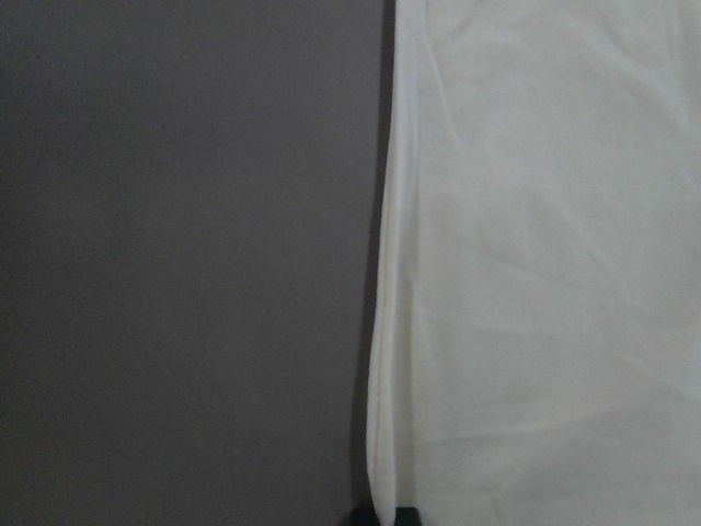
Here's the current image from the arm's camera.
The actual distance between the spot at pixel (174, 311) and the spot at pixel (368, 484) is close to 7.8 centimeters.
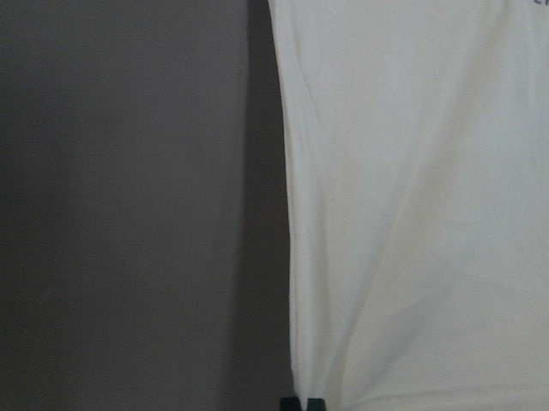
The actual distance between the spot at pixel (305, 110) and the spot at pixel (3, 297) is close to 19.7 centimeters.
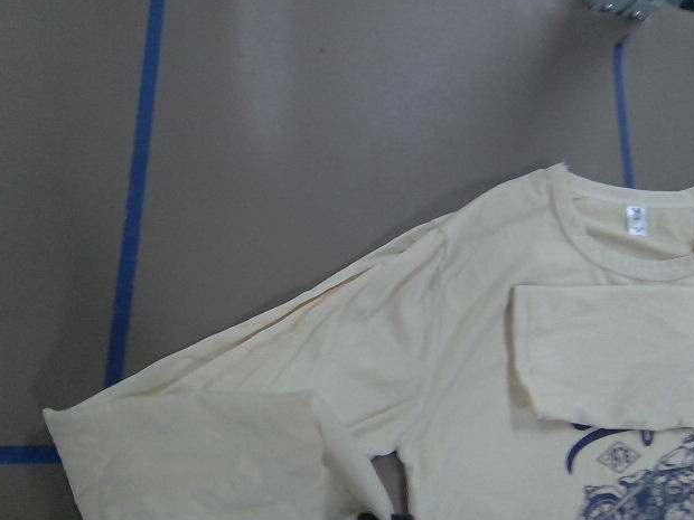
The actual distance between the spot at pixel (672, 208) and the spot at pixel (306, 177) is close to 33.1 centimeters.
